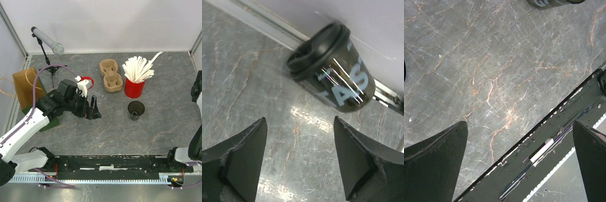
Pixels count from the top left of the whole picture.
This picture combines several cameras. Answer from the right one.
Horizontal alignment with the black rail @ x=559, y=126 requires moving which way, left or right?
right
I need the approach-axis distance from the fingertips to the black rail @ x=559, y=126. (in millimeters)
140 millimeters
